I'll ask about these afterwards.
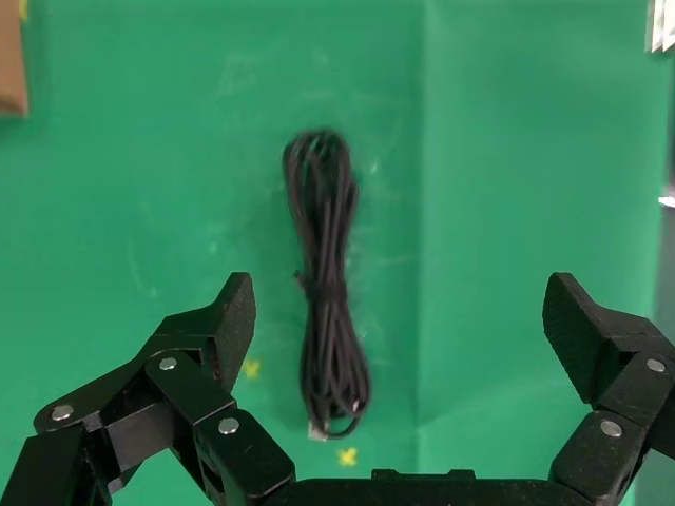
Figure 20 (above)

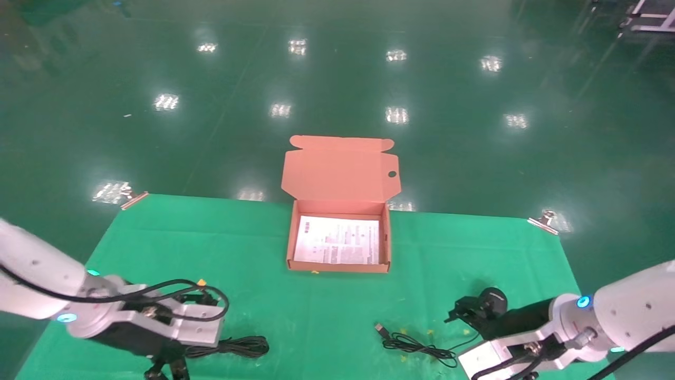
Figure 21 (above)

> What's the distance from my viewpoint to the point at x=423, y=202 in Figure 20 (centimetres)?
Close to 27.0 cm.
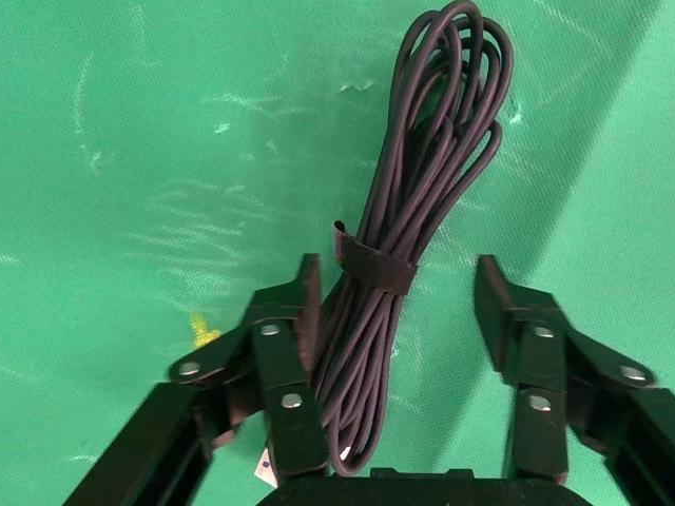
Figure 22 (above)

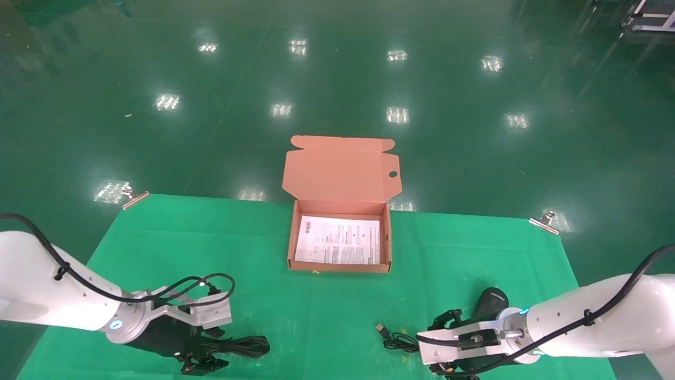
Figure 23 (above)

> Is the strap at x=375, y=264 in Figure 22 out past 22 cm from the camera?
No.
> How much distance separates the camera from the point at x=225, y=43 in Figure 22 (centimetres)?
Looks like 16.6 cm.
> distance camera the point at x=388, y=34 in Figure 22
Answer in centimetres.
Around 16.3 cm.
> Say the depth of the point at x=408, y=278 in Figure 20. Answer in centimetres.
The depth is 27.6 cm.
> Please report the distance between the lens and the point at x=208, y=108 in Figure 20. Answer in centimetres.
27.7 cm or so.
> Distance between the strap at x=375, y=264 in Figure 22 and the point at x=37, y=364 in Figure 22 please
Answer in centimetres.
Just about 14.0 cm.
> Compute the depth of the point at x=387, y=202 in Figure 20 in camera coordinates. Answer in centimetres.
Around 27.2 cm.
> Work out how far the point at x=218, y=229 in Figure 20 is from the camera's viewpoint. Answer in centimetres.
The camera is 28.5 cm from the point at x=218, y=229 in Figure 20.
